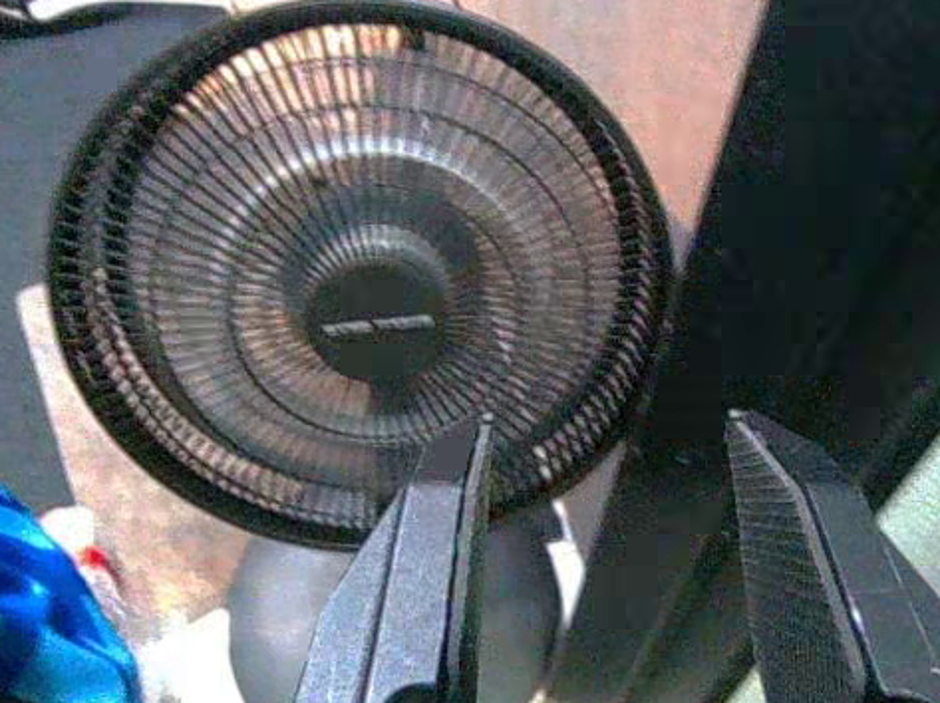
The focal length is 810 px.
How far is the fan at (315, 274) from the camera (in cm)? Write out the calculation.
True span ≈ 33.7 cm
Edges: (59, 337), (653, 192)
Span in pixels = √((653 - 59)² + (337 - 192)²) = 611 px
Depth = focal length · true span / span in pixels = 810 · 33.7 / 611 = 44.7 cm
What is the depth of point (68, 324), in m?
0.434
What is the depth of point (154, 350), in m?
0.461
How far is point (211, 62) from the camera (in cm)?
39.8
